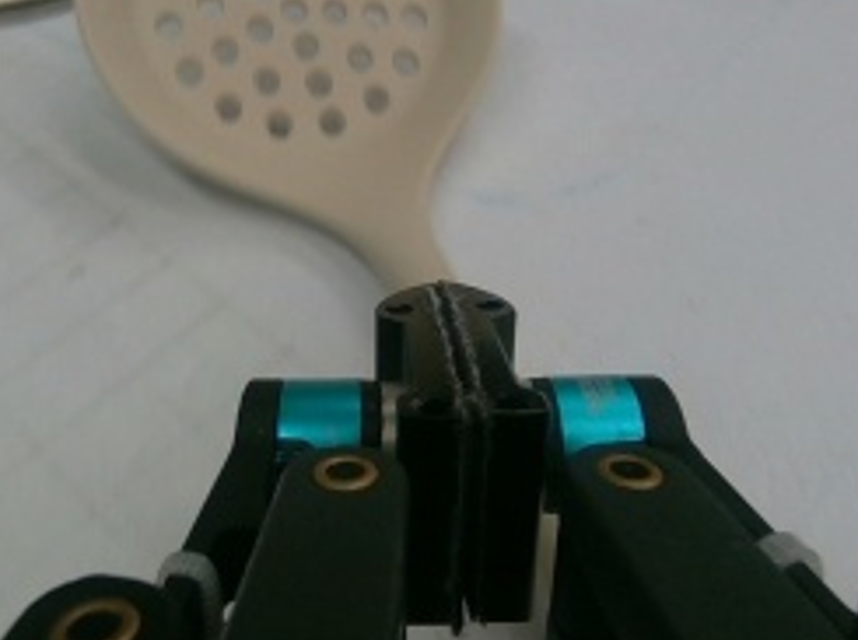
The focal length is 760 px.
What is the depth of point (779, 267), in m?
0.167
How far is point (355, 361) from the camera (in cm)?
15.5
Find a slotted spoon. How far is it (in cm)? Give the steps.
Position in the image: (292, 22)
Opposite edges: (117, 97), (474, 97)
Span in the image = 474 − 117 = 357 px
Physical span ≈ 8.4 cm
Distance from the camera = focal length × physical span ÷ span in the image = 760 × 8.4 ÷ 357 = 17.9 cm
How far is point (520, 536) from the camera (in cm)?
7.5
